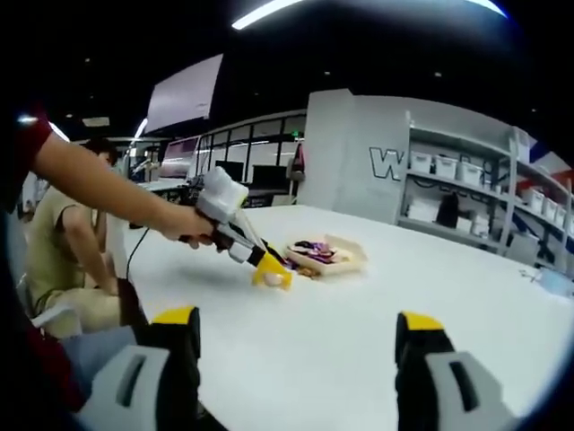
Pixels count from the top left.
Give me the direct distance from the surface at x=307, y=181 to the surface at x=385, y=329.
Around 2.67 m
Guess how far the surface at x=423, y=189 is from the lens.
Around 2.08 m
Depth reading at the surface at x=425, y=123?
Around 1.90 m
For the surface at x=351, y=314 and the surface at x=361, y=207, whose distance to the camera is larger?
The surface at x=361, y=207
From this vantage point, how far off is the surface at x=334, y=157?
Around 2.51 m
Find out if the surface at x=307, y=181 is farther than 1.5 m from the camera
Yes
